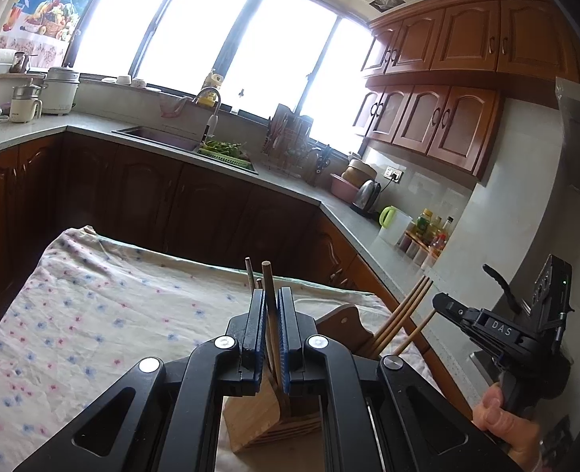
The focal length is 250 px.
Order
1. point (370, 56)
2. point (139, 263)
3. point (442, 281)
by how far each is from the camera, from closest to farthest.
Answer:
point (139, 263) < point (442, 281) < point (370, 56)

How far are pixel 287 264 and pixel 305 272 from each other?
221 mm

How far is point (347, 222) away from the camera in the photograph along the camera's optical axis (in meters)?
1.103

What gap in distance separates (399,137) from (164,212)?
1.314m

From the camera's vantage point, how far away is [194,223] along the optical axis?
117.7 cm

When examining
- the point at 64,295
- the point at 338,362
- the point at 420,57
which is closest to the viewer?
the point at 338,362

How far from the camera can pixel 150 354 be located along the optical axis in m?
0.247

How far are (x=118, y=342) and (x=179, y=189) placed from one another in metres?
0.967

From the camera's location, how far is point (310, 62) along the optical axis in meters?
1.565

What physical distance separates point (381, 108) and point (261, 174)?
3.037 feet

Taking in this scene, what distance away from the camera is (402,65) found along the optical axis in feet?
3.460

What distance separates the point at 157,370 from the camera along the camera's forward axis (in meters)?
0.062

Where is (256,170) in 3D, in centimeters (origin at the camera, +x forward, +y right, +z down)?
(128.7, -18.1, -35.6)

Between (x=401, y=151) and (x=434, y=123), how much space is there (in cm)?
43.8

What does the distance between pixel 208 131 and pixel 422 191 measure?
1.346 metres

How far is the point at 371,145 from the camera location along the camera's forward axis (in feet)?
6.281

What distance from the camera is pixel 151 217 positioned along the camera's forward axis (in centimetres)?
110.2

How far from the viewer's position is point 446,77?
812 millimetres

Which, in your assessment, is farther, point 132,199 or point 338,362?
point 132,199

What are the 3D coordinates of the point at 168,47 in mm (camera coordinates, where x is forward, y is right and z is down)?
(1253, -864, -1406)

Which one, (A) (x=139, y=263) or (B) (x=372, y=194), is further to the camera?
(B) (x=372, y=194)

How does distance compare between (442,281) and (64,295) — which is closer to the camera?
(64,295)

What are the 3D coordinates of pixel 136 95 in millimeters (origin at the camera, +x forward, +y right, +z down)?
(1212, -1012, -953)
